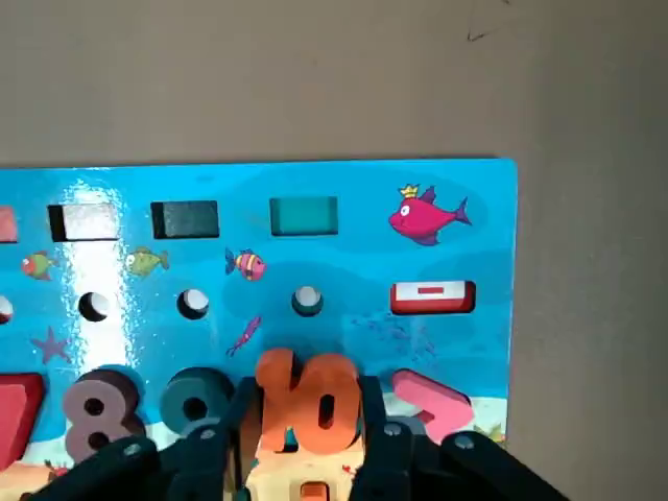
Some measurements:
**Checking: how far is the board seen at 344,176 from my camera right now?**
Maybe 6.0 inches.

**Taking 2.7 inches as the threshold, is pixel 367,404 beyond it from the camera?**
yes

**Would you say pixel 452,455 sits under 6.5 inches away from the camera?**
yes

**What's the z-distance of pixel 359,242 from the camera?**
Approximately 6.2 inches.

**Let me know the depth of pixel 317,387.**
Depth: 5.7 inches.

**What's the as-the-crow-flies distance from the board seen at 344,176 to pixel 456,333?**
It's about 3.0 inches.

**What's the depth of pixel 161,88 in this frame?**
The depth is 5.9 inches.

